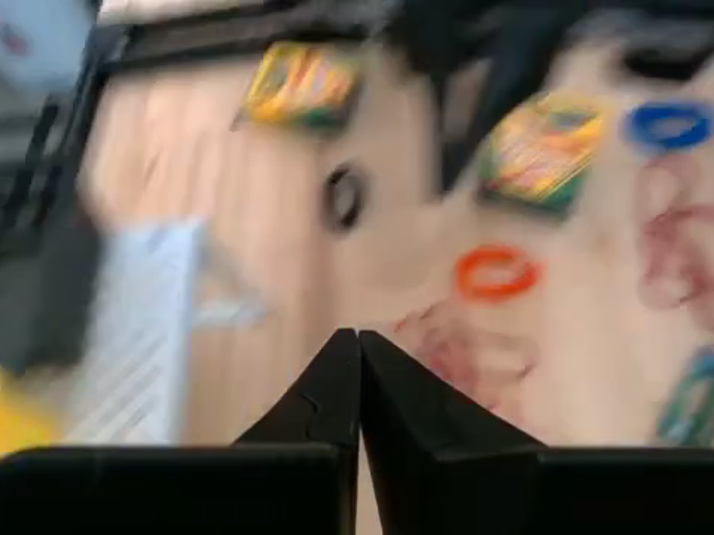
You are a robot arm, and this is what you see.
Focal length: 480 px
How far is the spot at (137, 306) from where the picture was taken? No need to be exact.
Roughly 10 in from the viewpoint.

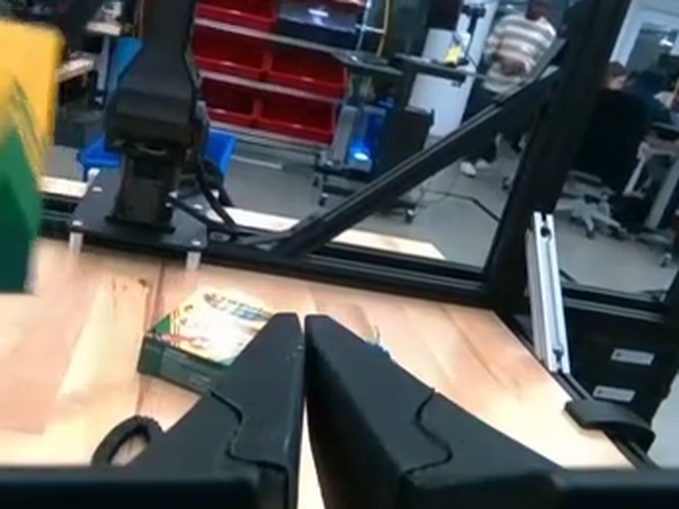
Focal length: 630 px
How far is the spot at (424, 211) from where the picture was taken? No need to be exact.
Roughly 151 in from the viewpoint.

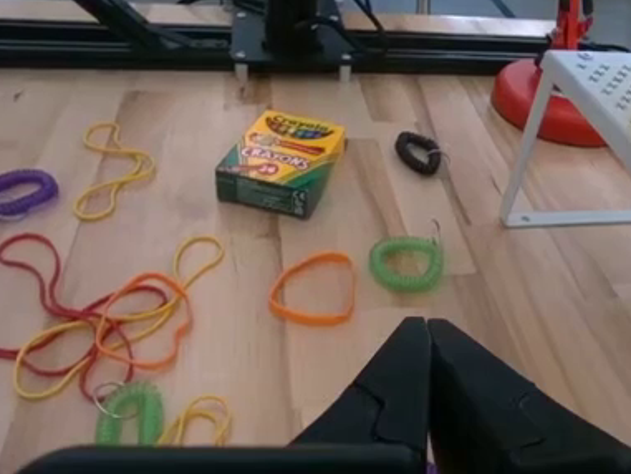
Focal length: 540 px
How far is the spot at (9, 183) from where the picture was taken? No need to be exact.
Roughly 17 in from the viewpoint.

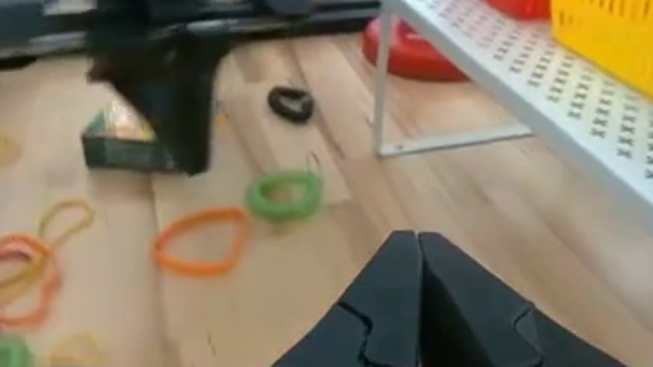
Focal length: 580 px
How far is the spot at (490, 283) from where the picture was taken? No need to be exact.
Roughly 3 in from the viewpoint.

